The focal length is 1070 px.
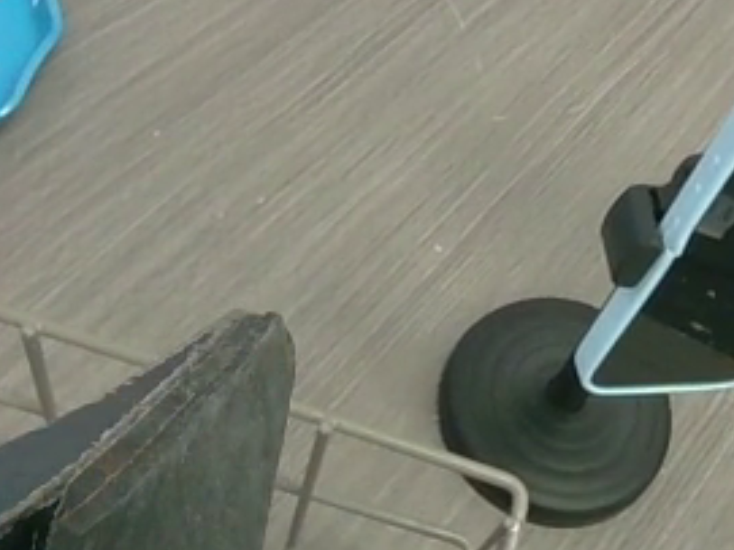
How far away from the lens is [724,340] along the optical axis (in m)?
0.330

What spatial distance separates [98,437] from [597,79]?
0.554 meters

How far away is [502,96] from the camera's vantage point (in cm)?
60.1

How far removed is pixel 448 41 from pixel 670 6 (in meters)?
0.158

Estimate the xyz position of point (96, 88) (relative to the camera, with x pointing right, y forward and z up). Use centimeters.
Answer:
(-13.5, 56.6, 9.6)

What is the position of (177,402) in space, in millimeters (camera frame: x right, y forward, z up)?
(-19, 113, -13)

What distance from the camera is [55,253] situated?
51.7cm

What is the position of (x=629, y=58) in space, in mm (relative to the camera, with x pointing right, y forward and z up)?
(160, 630, 133)

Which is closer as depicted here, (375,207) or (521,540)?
(521,540)

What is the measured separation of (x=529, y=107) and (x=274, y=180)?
15.3 cm

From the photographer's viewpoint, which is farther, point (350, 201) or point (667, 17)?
point (667, 17)

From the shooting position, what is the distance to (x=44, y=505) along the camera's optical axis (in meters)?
0.087

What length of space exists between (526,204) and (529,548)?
0.184m

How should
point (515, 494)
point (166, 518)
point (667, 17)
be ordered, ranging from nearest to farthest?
1. point (166, 518)
2. point (515, 494)
3. point (667, 17)

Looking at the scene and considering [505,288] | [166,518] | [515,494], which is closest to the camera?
[166,518]

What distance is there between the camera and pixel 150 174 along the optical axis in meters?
0.545

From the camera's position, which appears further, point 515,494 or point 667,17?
point 667,17

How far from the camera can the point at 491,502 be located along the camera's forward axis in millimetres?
483

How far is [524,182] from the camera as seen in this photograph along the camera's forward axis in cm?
57.4

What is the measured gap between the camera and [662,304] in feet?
1.050

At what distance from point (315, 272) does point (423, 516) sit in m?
0.130

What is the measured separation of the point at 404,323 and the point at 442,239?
0.053 m

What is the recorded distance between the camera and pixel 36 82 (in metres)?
0.562
